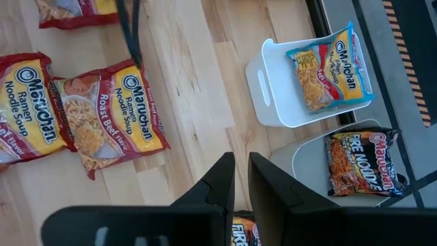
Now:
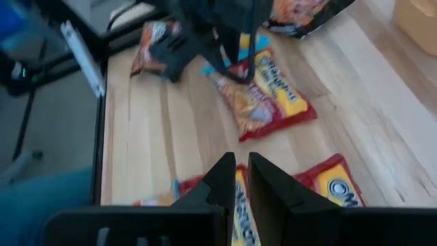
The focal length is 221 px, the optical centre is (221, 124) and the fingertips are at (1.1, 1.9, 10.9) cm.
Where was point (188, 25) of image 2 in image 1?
out of view
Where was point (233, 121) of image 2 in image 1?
[34, 3]
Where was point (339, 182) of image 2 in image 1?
[132, 76]
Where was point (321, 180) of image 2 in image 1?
[119, 75]
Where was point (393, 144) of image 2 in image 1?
[183, 56]
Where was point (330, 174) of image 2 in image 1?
[127, 70]
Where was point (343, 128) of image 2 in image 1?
[150, 36]
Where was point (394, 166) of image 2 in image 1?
[179, 72]
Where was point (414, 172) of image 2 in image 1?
[190, 77]
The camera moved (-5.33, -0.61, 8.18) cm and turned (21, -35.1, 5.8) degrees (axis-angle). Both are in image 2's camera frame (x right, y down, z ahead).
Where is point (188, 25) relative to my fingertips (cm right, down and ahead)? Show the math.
Same point in image 1: out of view, so can't triangulate
Estimated depth ≈ 24.6 cm
Right of the camera = (x - centre x) × depth / focal length = (188 - 221) × 24.6 / 221 = -3.7 cm
Down from the camera = (y - centre y) × depth / focal length = (25 - 124) × 24.6 / 221 = -11.0 cm
Offset = (right, down, depth) - fingertips = (-3.7, -11.0, 24.6) - (1.1, 1.9, 10.9) = (-4.8, -12.9, 13.7) cm
Between the fingers? no
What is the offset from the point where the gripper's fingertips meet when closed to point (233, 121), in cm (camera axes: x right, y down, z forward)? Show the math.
Same point in image 1: (34, 3)
Lens distortion: small, but there's too little parallax to triangulate reliably
Estimated depth ≈ 35.5 cm
Right of the camera = (x - centre x) × depth / focal length = (233 - 221) × 35.5 / 221 = 1.9 cm
Down from the camera = (y - centre y) × depth / focal length = (121 - 124) × 35.5 / 221 = -0.5 cm
Offset = (right, down, depth) - fingertips = (1.9, -0.5, 35.5) - (1.1, 1.9, 10.9) = (0.8, -2.4, 24.6) cm
Between the fingers? no
